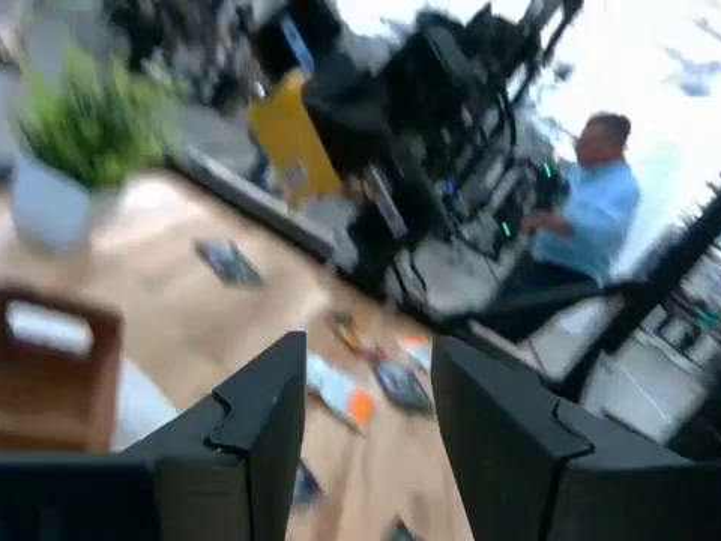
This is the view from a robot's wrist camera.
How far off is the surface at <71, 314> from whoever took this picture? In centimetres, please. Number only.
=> 27.0
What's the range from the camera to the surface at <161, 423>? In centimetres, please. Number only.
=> 31.2
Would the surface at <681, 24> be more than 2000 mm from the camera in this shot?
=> Yes.
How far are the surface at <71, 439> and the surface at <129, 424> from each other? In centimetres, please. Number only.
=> 7.8
